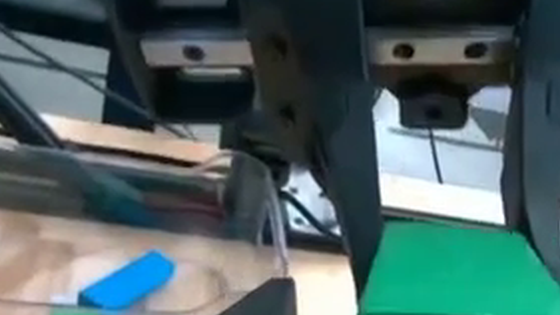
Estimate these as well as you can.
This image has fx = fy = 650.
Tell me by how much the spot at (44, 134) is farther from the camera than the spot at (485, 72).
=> 34.8 cm
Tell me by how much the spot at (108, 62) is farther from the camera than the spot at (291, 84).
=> 71.9 cm
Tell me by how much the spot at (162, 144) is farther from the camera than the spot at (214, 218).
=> 9.4 cm
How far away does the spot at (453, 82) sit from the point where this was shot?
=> 20.2 cm
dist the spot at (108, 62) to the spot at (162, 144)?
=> 25.6 cm
